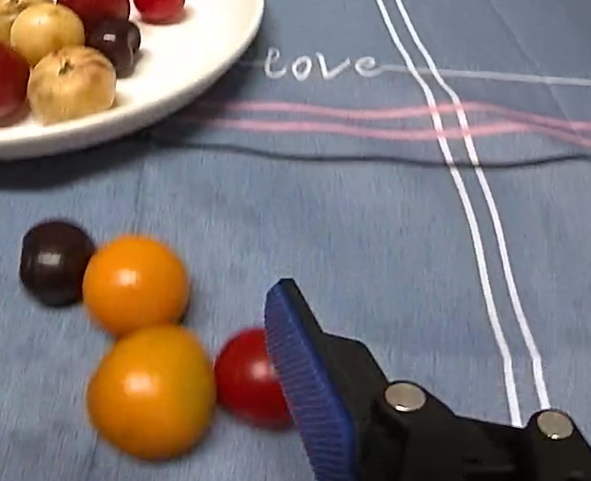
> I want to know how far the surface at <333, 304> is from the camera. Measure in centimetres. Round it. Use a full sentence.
The estimated depth of the surface at <333, 304> from the camera is 20 centimetres.
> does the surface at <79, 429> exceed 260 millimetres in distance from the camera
nope
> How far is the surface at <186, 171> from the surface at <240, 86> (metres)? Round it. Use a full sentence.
The distance of the surface at <186, 171> from the surface at <240, 86> is about 0.07 metres.
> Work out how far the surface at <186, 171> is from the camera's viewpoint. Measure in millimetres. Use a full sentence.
Looking through the camera, the surface at <186, 171> is about 233 millimetres away.
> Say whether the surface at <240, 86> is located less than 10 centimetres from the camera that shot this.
nope
